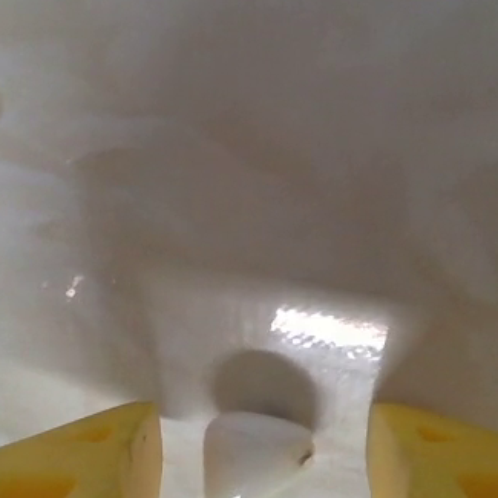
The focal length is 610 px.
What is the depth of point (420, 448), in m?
0.074
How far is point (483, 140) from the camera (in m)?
0.072
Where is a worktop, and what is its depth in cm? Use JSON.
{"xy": [233, 60], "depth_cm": 7.3}
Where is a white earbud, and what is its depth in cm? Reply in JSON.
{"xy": [255, 455], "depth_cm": 9.0}
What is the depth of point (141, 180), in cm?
8.1
